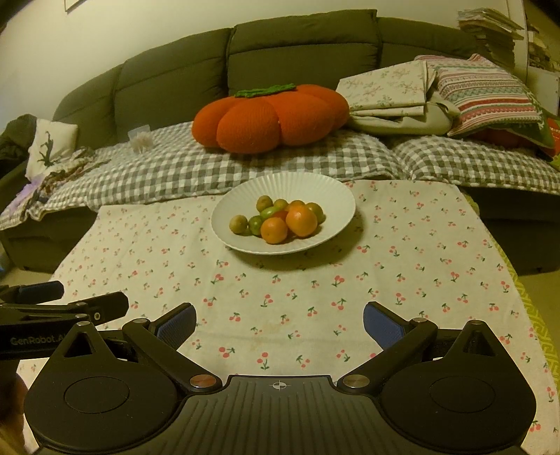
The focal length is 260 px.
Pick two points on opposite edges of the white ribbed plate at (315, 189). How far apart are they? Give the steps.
True size: about 21.2 cm
Edge pixels: (212, 227), (354, 199)
Size in the image = sqrt((354 - 212)^2 + (227 - 199)^2) = 145 px
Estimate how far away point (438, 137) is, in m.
0.512
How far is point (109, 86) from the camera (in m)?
0.923
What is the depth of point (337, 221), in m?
0.353
